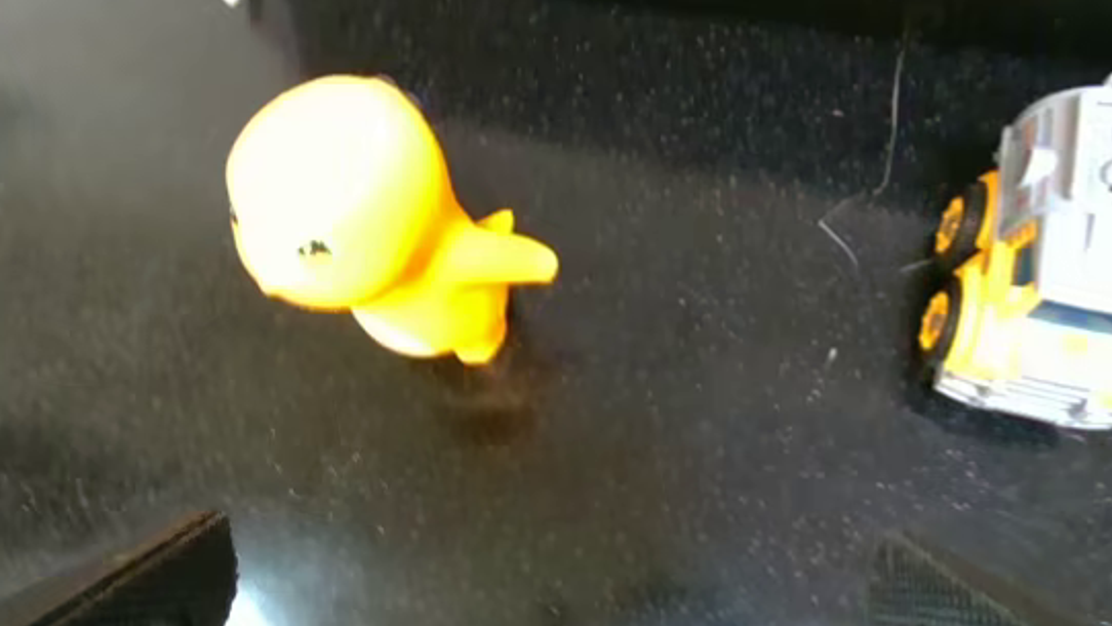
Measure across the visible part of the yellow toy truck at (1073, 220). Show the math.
Real size ≈ 10.9 cm
Edges: (1031, 419), (1102, 85)
Size in pixels = √((1102 - 1031)² + (419 - 85)²) = 341 px
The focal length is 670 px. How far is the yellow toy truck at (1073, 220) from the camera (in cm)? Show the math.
Depth = focal length × real size / size in pixels = 670 × 10.9 / 341 = 21.4 cm
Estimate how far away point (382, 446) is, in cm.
29.0
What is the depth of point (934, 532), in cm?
23.8
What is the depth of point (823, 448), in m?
0.255
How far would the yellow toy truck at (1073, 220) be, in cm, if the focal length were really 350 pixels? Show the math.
Depth = focal length × real size / size in pixels = 350 × 10.9 / 341 = 11.2 cm
